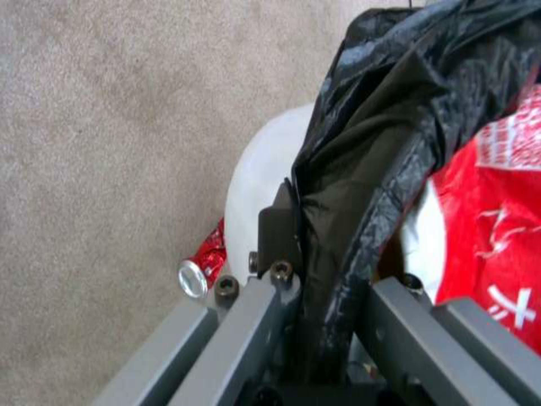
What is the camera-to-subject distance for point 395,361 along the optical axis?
82 millimetres

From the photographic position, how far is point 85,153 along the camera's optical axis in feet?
1.239

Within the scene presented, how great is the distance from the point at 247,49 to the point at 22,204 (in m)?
0.405

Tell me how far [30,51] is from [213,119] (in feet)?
0.836

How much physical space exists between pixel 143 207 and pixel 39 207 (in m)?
0.125

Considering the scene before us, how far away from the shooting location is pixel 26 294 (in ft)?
1.099

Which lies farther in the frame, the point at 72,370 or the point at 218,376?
the point at 72,370

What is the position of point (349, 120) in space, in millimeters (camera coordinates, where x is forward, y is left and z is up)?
(103, -30, 23)

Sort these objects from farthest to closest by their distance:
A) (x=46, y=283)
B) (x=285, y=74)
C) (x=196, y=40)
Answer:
(x=285, y=74)
(x=196, y=40)
(x=46, y=283)

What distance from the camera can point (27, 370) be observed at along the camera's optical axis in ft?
1.096

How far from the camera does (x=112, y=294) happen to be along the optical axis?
1.292ft

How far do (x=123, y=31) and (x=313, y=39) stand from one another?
16.93 inches

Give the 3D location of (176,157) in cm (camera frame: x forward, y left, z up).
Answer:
(45.9, 15.5, 5.8)

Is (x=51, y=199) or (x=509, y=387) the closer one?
(x=509, y=387)

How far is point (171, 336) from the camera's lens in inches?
3.01

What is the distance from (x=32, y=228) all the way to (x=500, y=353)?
44.6cm

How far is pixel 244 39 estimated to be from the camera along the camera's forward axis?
543 mm

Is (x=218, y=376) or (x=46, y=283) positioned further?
(x=46, y=283)

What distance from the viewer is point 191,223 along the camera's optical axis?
1.549ft

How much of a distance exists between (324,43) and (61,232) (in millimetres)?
629

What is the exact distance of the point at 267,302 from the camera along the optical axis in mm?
85

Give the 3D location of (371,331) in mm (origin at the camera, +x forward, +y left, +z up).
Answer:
(93, -34, -33)

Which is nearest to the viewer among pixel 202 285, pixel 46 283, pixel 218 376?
pixel 218 376
